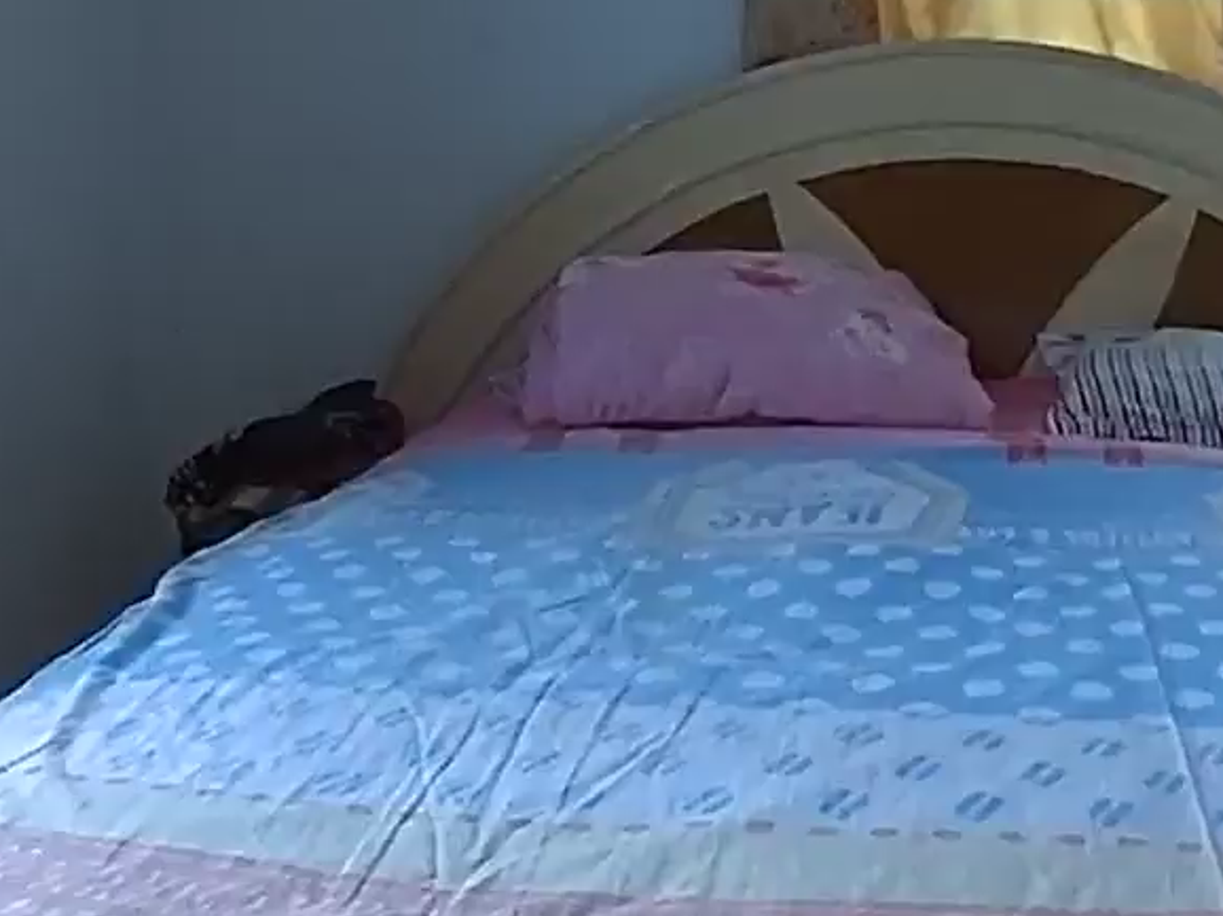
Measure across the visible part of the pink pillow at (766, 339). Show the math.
Real size ≈ 55.9 cm
Edges: (532, 338), (964, 341)
Size in pixels = √((964 - 532)² + (341 - 338)²) = 432 px
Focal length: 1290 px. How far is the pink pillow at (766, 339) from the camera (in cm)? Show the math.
Distance from the camera = focal length · real size / size in pixels = 1290 · 55.9 / 432 = 166.9 cm
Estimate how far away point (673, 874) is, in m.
0.60
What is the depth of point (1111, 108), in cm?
181.7
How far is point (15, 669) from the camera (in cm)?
171.9
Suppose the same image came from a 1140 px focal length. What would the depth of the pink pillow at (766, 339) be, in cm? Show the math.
Distance from the camera = focal length · real size / size in pixels = 1140 · 55.9 / 432 = 147.5 cm
